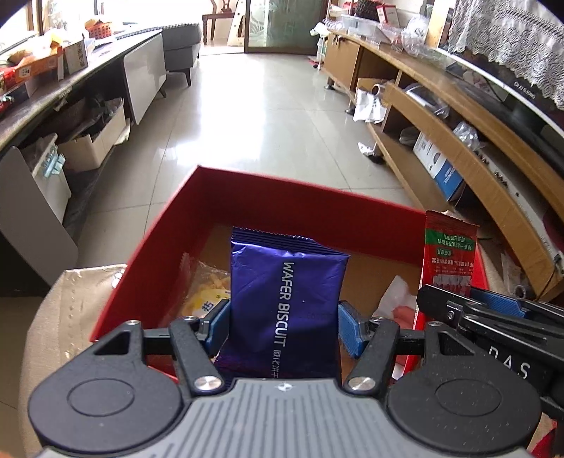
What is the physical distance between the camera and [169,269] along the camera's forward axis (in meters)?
0.205

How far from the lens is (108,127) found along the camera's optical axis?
556 mm

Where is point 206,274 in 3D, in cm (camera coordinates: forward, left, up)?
(20.9, 6.4, -2.3)

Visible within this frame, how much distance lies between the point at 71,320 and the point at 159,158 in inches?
28.55

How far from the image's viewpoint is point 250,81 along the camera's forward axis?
1308mm

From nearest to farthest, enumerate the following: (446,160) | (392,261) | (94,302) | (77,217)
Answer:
(94,302) → (392,261) → (77,217) → (446,160)

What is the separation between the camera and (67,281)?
0.212m

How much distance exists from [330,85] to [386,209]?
1419mm

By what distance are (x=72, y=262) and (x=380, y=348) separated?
53.0cm

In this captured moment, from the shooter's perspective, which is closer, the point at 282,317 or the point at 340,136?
the point at 282,317

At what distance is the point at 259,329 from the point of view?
0.444ft

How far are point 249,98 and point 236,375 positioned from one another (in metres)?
1.287

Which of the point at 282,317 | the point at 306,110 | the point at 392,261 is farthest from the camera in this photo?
the point at 306,110

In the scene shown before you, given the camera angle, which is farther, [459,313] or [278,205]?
[278,205]

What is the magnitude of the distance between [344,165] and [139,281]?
784 millimetres

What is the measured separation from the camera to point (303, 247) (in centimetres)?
15.3

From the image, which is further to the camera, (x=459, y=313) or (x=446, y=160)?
(x=446, y=160)

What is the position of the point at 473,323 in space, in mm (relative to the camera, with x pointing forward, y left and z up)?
(83, -77, -31)

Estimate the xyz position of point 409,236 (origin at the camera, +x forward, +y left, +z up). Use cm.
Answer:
(23.3, -12.1, 1.0)

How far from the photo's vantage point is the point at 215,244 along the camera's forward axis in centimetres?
25.9

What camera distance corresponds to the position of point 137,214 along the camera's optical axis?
24.48 inches

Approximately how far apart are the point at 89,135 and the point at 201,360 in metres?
0.667

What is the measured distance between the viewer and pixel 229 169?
226 mm
